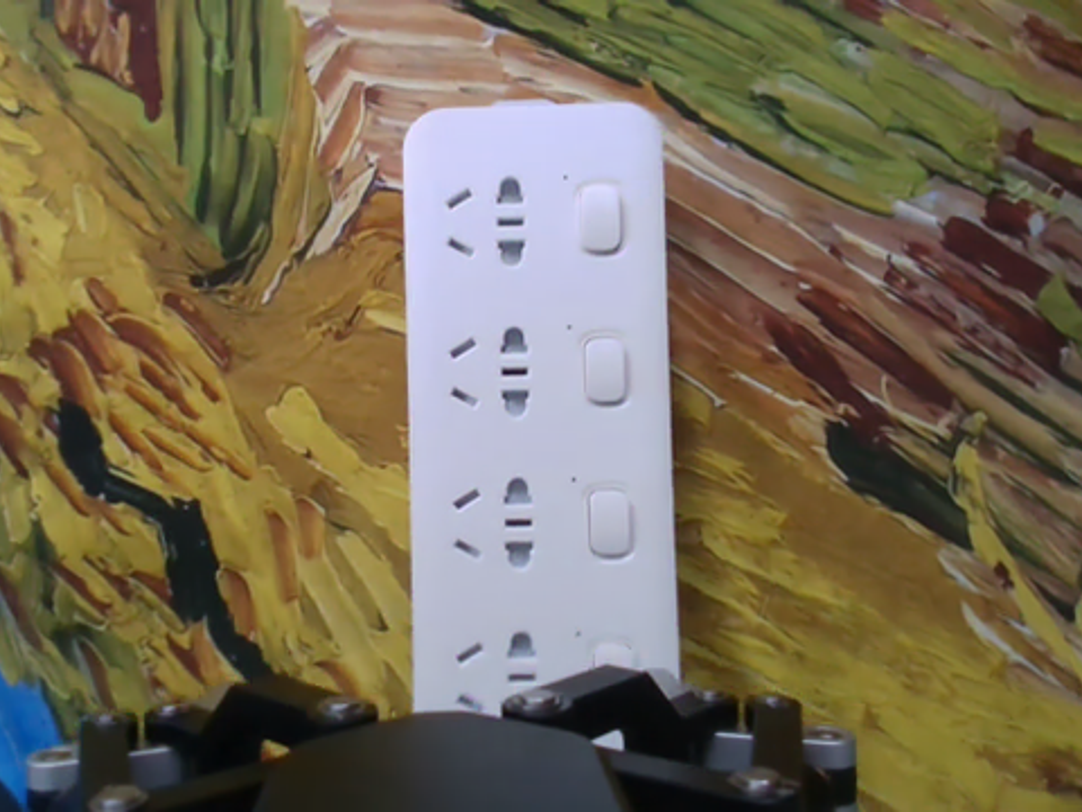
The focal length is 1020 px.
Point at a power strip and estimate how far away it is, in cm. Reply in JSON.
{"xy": [535, 407], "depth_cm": 27.9}
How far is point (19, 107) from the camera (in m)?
0.312
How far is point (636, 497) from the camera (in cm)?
27.8
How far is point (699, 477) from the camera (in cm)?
30.8
